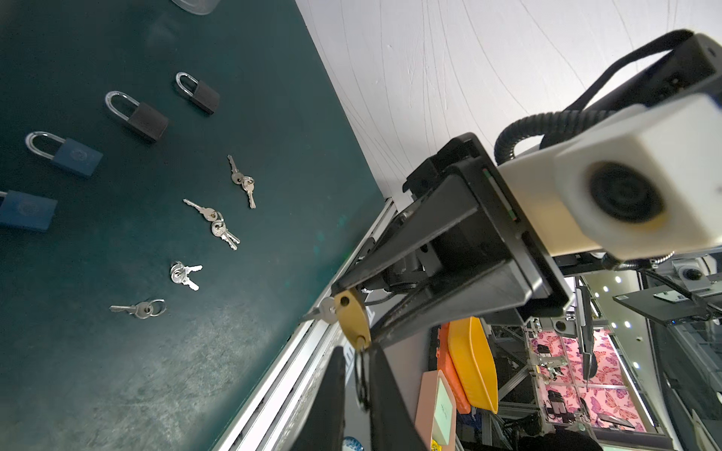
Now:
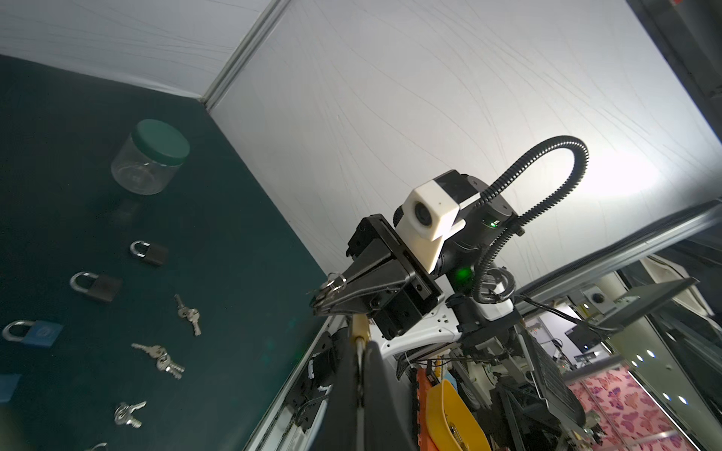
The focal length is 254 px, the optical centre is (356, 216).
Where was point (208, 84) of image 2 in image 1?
out of view
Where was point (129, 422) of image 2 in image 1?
[186, 282]
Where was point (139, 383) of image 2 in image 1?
[193, 245]
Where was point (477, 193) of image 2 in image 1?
moved
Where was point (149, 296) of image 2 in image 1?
[199, 148]
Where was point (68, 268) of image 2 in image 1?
[100, 81]
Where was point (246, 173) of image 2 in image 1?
[302, 29]
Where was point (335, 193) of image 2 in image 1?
[407, 82]
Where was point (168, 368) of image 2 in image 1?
[224, 236]
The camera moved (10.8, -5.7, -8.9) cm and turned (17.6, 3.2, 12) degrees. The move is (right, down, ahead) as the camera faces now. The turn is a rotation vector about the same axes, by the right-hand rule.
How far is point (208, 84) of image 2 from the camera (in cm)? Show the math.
Same point in image 1: out of view, so can't triangulate
Depth ≈ 79.0 cm
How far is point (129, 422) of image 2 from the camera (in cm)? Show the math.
Same point in image 1: (186, 282)
Lens distortion: small, but non-square pixels can throw off triangulation
Depth ≈ 30.7 cm
